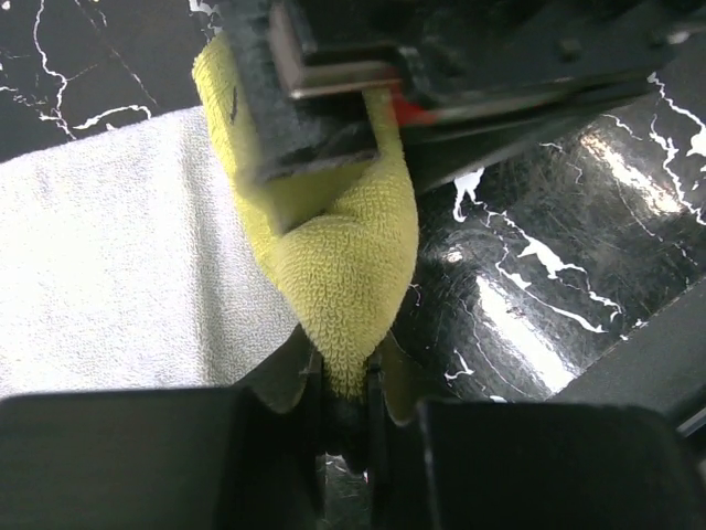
Who's closer to the camera, pixel (436, 203) or pixel (349, 335)?
[1] pixel (349, 335)
[2] pixel (436, 203)
[1] pixel (349, 335)
Give me the range from the camera to pixel (184, 48).
[1] 0.344 m
[2] 0.185 m
[2] 0.185 m
Please tell me the depth of pixel (96, 236) as seen from the camera.
[1] 0.291 m
[2] 0.188 m
[2] 0.188 m
How far apart are pixel (127, 361) and pixel (349, 335) in real space, point to point?
[1] 0.063 m
[2] 0.129 m
[2] 0.129 m
I'd like the distance from the camera to pixel (600, 218).
[1] 0.306 m
[2] 0.075 m
[3] 0.152 m
[4] 0.037 m
[3] 0.152 m
How far away from the viewer does pixel (100, 370) sit?
[1] 0.058 m
[2] 0.328 m
[3] 0.185 m
[4] 0.104 m
[3] 0.185 m
